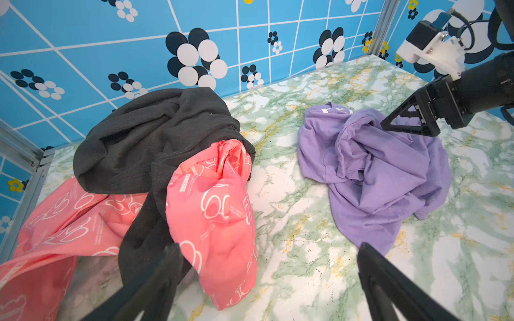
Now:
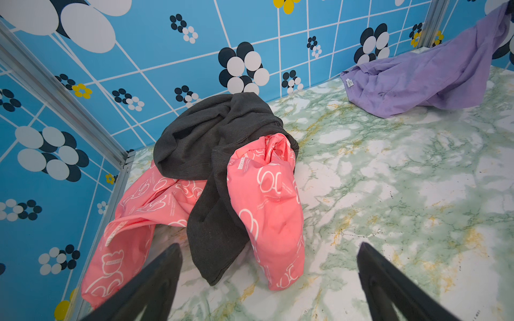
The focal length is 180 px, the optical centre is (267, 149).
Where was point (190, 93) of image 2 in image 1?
[130, 81]
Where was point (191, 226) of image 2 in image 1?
[123, 254]
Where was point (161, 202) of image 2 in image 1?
[81, 229]
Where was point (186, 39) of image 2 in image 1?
[122, 16]
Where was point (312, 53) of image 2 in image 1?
[273, 48]
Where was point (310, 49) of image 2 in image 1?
[271, 44]
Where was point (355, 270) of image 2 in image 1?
[303, 276]
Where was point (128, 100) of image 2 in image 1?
[38, 85]
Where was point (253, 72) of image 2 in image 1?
[209, 63]
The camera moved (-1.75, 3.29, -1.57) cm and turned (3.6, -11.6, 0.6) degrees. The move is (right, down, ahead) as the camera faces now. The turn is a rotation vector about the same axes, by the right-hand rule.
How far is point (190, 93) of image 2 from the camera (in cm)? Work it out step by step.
Same point in image 1: (130, 81)
Lens distortion: small
Without the rotation = (130, 81) rotated by (-3.6, 11.6, -0.6) degrees = (182, 102)
Disparity in y = 102 - 93 = 9 px, too small to triangulate
Estimated depth ≈ 57.1 cm
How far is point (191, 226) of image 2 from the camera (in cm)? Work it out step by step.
Same point in image 1: (123, 254)
Lens distortion: small, but non-square pixels can throw off triangulation
Estimated depth ≈ 25.6 cm
